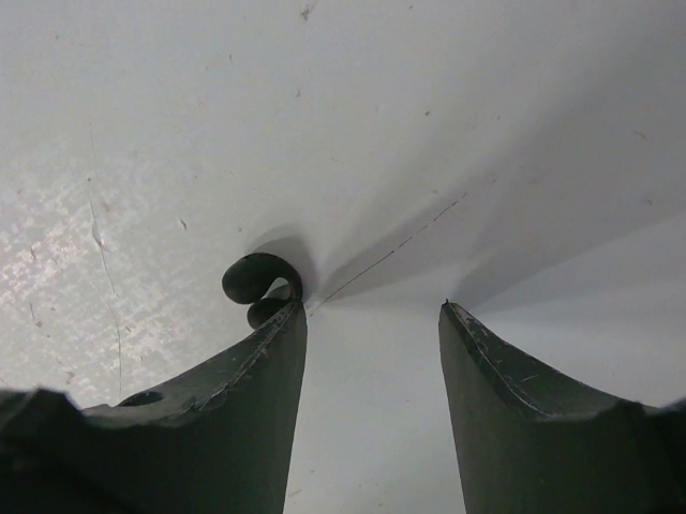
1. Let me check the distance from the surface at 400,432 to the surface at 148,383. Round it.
Straight line: 10 cm.
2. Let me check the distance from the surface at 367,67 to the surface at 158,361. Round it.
Straight line: 13 cm.
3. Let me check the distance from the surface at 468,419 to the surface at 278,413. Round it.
Straight line: 4 cm.
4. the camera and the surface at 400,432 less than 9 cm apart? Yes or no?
No.
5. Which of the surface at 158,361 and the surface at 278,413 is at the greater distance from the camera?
That's the surface at 158,361.
